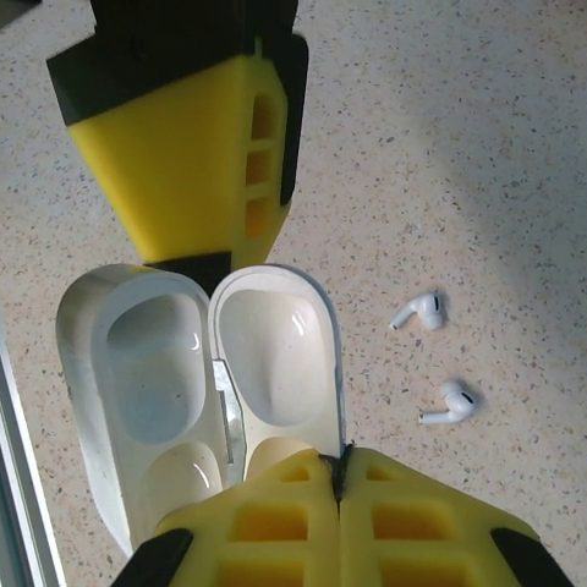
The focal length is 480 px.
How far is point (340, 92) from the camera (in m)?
0.331
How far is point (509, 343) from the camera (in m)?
0.281
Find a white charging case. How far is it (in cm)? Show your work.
Pixel: (197, 390)
Edge pixels: (76, 420), (339, 359)
Size in the image = √((339 - 76)² + (420 - 359)²) = 270 px
True size ≈ 4.7 cm
Depth = focal length × true size / size in the image = 480 × 4.7 / 270 = 8.4 cm
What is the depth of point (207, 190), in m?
0.100
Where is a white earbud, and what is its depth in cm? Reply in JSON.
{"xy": [460, 402], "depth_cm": 26.4}
